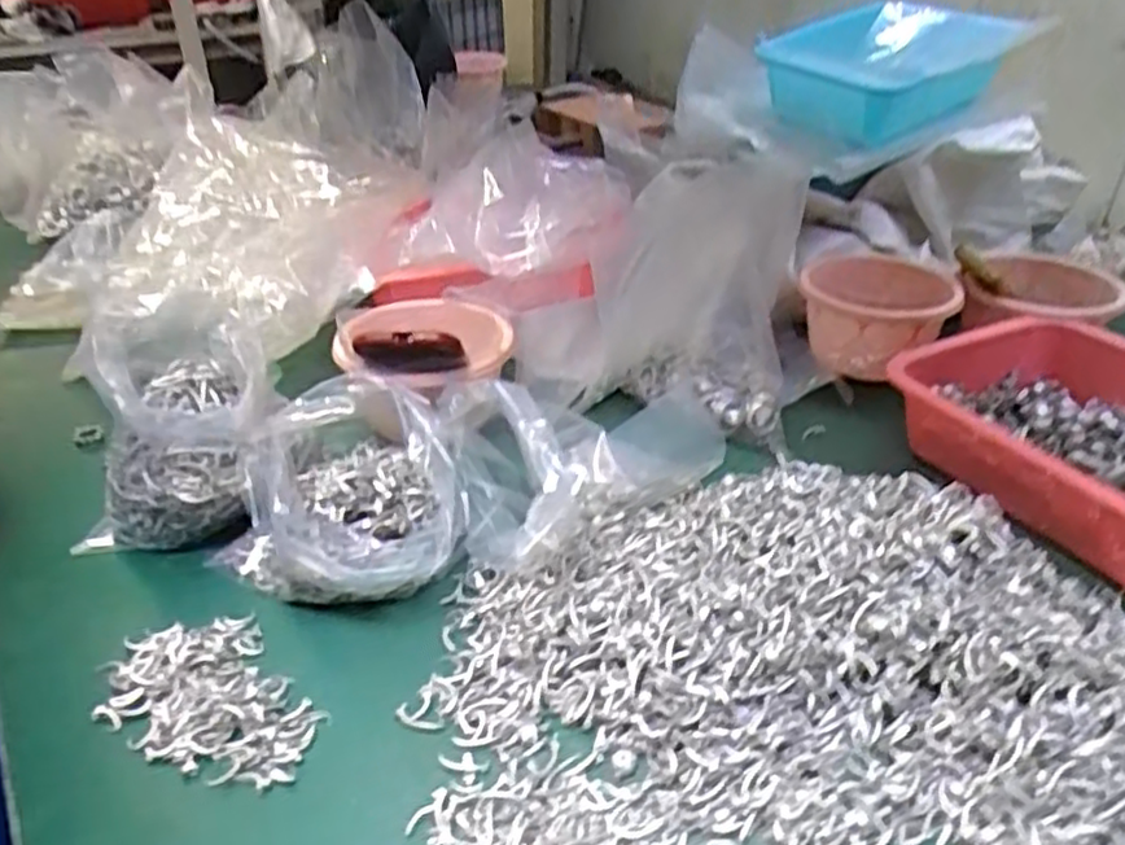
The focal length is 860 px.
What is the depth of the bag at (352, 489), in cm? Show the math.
Edges: (211, 558), (453, 557)
True size: about 16.7 cm
Size in pixels = sqrt((453 - 211)^2 + (558 - 557)^2) = 242 px
Distance = focal length * true size / size in pixels = 860 * 16.7 / 242 = 59.3 cm
